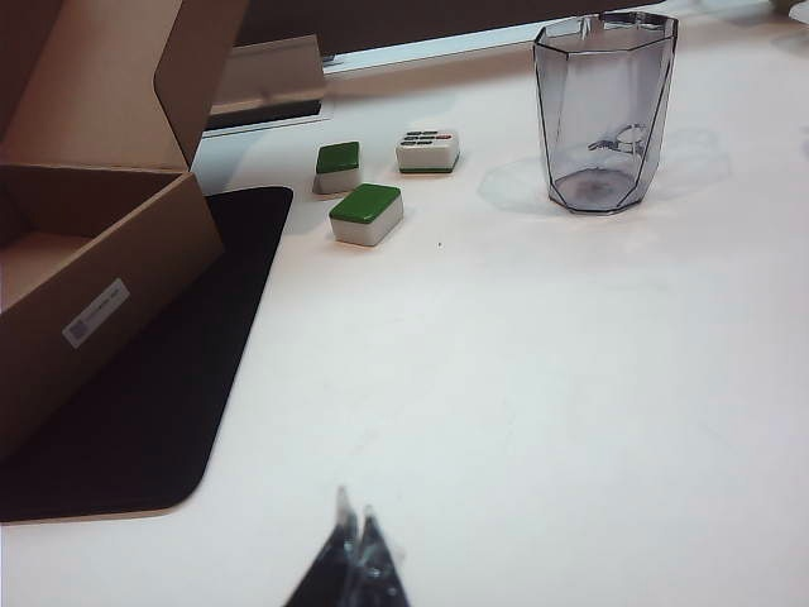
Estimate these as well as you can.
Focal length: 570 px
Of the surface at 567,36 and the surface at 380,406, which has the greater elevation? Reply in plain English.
It's the surface at 567,36.

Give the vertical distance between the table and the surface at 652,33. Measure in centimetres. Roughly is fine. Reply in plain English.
It's 9 cm up.

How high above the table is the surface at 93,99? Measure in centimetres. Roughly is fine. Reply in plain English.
Its height is 9 cm.

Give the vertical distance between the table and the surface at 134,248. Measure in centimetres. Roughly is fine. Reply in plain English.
It's 5 cm up.

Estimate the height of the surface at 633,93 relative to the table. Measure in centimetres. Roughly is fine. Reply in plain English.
Its height is 8 cm.

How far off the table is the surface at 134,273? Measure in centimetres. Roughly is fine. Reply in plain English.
Its height is 4 cm.

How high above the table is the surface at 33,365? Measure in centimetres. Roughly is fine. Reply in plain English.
Its height is 3 cm.

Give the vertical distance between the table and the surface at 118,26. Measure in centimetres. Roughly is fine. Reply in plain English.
Its height is 13 cm.

